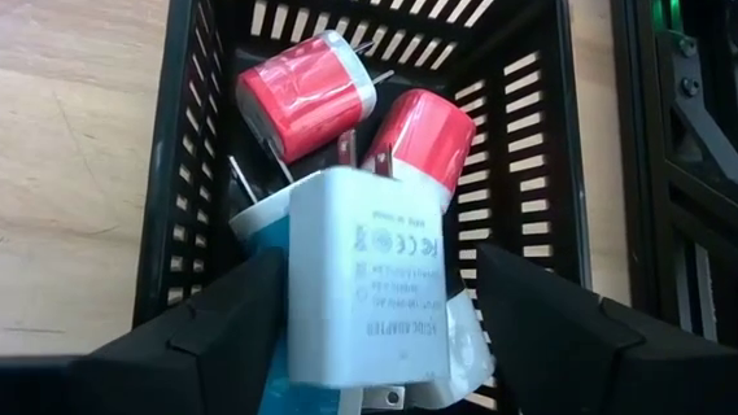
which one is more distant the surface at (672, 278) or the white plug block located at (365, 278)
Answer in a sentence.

Of the surface at (672, 278) and the white plug block located at (365, 278), the more remote from the camera is the surface at (672, 278).

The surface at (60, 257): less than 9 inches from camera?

yes

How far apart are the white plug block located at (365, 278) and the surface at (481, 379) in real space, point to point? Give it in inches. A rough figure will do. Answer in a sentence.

The distance separating the white plug block located at (365, 278) and the surface at (481, 379) is roughly 2 inches.

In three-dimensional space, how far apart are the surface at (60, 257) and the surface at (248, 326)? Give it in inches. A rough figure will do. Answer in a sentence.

From the surface at (60, 257) to the surface at (248, 326) it is 3 inches.

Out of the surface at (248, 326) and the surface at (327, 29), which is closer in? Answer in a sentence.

Checking the surface at (248, 326) against the surface at (327, 29), the one with less depth is the surface at (248, 326).

